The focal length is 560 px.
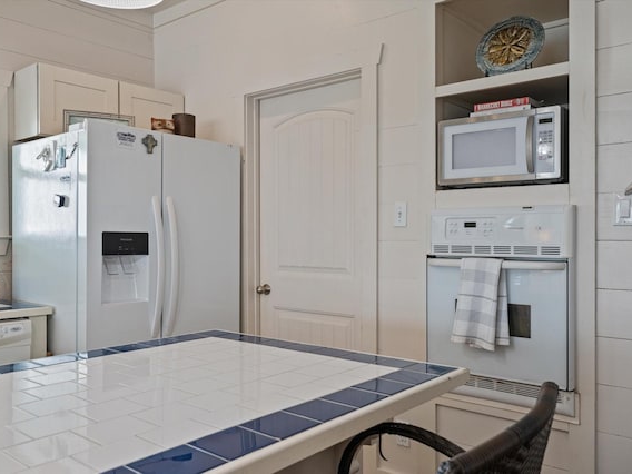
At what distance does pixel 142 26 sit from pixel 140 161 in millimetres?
1495

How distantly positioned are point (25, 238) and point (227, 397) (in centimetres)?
235

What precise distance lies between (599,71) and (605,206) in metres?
0.50

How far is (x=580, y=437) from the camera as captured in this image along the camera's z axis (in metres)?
2.05

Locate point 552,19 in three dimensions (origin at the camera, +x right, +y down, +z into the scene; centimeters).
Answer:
(114, -105, 268)

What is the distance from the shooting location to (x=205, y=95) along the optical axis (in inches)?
139

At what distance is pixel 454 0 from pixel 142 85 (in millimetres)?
2251

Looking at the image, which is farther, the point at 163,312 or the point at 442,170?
the point at 163,312

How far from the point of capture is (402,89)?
2.59 metres

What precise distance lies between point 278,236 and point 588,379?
1.78 metres

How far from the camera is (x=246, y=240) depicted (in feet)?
10.9

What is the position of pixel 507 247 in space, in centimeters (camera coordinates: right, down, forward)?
(75, 4, 218)

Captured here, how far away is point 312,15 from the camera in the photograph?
9.68ft

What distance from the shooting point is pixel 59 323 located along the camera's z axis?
2729 millimetres

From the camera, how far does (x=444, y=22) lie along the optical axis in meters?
2.53

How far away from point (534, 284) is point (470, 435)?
2.35ft

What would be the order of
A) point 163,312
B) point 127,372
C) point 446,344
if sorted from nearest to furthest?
point 127,372, point 446,344, point 163,312

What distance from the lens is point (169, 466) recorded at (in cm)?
81

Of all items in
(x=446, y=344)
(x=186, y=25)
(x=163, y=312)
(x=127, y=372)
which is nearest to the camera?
(x=127, y=372)

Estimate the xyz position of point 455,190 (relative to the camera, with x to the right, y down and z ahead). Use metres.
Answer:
(0.60, -0.20, 2.38)

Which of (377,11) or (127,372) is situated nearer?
(127,372)

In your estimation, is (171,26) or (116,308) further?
(171,26)

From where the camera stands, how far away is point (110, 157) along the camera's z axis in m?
2.68
